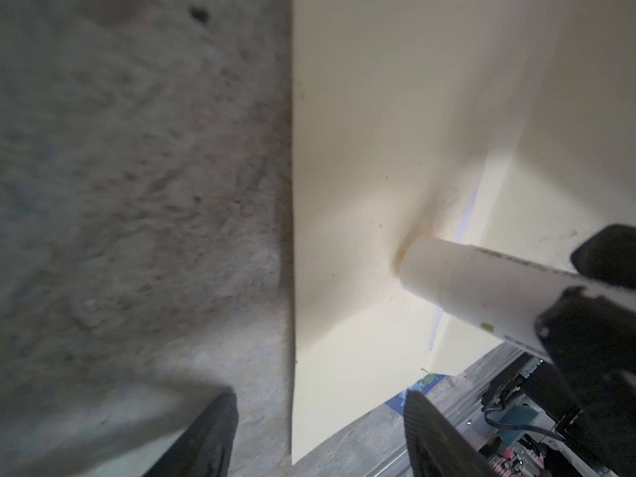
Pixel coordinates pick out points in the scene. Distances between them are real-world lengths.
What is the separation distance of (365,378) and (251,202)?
11.6 cm

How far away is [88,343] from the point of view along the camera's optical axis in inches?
2.37

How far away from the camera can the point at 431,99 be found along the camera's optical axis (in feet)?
0.247

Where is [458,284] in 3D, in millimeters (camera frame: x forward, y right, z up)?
(84, 45, -14)

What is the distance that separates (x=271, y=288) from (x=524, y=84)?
10.4cm

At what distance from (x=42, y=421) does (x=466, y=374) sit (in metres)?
0.306

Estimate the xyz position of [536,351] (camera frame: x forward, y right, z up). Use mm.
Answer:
(68, 58, -28)

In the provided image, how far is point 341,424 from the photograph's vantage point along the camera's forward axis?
0.152 metres

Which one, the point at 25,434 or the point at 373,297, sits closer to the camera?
the point at 25,434

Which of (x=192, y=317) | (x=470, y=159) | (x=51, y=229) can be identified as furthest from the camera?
(x=470, y=159)

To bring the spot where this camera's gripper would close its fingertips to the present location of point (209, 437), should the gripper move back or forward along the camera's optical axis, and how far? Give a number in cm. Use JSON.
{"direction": "back", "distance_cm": 2.4}

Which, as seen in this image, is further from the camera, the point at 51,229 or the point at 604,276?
the point at 604,276

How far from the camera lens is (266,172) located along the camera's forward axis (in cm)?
6.4

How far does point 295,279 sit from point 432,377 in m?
0.177

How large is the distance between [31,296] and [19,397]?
0.084 ft

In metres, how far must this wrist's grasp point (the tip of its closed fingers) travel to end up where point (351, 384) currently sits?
0.049

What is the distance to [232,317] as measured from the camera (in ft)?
0.256

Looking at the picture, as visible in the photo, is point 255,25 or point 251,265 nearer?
point 255,25

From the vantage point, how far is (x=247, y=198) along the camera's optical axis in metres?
0.065

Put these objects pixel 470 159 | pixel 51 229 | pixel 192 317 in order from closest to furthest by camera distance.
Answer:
1. pixel 51 229
2. pixel 192 317
3. pixel 470 159

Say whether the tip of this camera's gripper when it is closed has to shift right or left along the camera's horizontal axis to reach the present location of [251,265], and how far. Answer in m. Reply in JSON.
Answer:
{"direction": "left", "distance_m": 0.019}

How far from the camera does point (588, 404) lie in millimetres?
60

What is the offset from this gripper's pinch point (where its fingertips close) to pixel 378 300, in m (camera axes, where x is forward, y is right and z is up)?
(0.021, 0.025, 0.031)

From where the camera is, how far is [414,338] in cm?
14.7

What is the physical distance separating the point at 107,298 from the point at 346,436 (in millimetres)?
165

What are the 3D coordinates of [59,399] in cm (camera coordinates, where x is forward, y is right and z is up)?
(6.2, -6.2, -3.6)

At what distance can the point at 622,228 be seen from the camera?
0.068m
